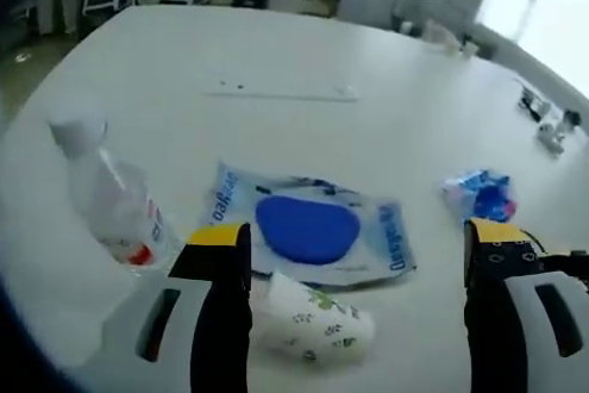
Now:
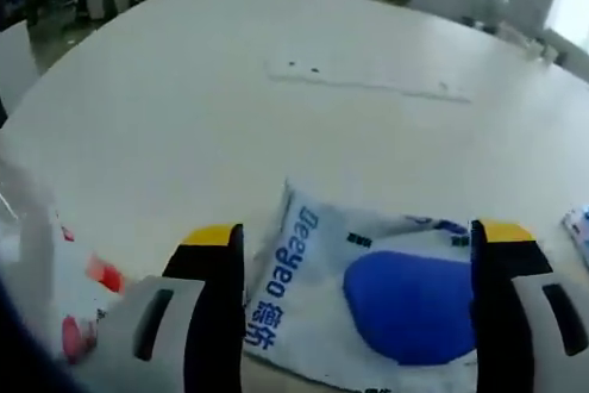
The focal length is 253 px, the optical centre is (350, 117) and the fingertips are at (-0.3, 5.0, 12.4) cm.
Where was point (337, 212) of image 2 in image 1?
[249, 174]
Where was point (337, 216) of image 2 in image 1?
[249, 176]
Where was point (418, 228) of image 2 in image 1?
[301, 184]
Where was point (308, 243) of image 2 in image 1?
[233, 192]
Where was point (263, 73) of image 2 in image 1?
[198, 91]
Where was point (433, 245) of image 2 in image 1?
[311, 194]
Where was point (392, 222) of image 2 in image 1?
[283, 179]
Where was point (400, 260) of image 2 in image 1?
[289, 201]
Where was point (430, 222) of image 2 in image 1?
[307, 180]
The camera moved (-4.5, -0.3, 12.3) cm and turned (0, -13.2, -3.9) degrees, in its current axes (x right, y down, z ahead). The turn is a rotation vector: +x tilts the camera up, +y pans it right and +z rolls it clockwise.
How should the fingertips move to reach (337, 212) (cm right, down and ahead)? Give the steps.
Match in image 1: (249, 174)
Lens distortion: small
Without the rotation = (249, 174) rotated by (0, 13.2, 3.9) degrees = (309, 166)
Parallax in y = 166 − 212 = -46 px
Pixels from centre = 166 − 117 = 49 px
Depth = (focal length × move down − pixels from centre × move ahead) / parallax = (253 × (-0.3) − 49 × 12.3) / (-46) = (-75.9 − 602.7) / (-46) = -678.6 / (-46) = 14.8 cm
Right of the camera ≈ -0.8 cm
Down from the camera ≈ 5.8 cm
Offset = (right, down, depth) − fingertips = (-0.8, 5.8, 14.8) − (-0.3, 5.0, 12.4) = (-0.5, 0.8, 2.4) cm
Between the fingers? no
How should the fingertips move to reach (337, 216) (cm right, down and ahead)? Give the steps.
Match in image 1: (249, 176)
Lens distortion: small
Without the rotation = (249, 176) rotated by (0, 13.2, 3.9) degrees = (308, 168)
Parallax in y = 168 − 216 = -48 px
Pixels from centre = 168 − 117 = 51 px
Depth = (focal length × move down − pixels from centre × move ahead) / parallax = (253 × (-0.3) − 51 × 12.3) / (-48) = (-75.9 − 627.3) / (-48) = -703.2 / (-48) = 14.7 cm
Right of the camera ≈ -0.8 cm
Down from the camera ≈ 6.0 cm
Offset = (right, down, depth) − fingertips = (-0.8, 6.0, 14.7) − (-0.3, 5.0, 12.4) = (-0.5, 1.0, 2.3) cm
Between the fingers? no
